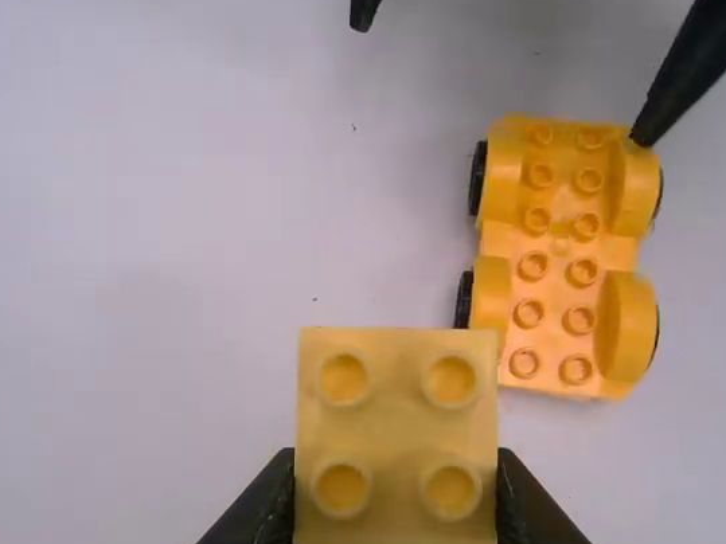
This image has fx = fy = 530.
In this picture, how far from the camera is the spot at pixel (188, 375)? Measured from the camera, the spot at pixel (188, 375) is 19.3 cm away.
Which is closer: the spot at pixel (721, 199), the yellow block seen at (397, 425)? For the spot at pixel (721, 199) versus the yellow block seen at (397, 425), closer to the camera is the yellow block seen at (397, 425).
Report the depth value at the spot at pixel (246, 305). Relative to the camera, the spot at pixel (246, 305) sits at a depth of 19.8 cm.
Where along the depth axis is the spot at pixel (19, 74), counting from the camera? The estimated depth of the spot at pixel (19, 74) from the camera is 23.6 cm.
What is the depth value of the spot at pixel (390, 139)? The distance between the lens and the spot at pixel (390, 139) is 21.0 cm.
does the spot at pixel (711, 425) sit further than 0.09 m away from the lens yep
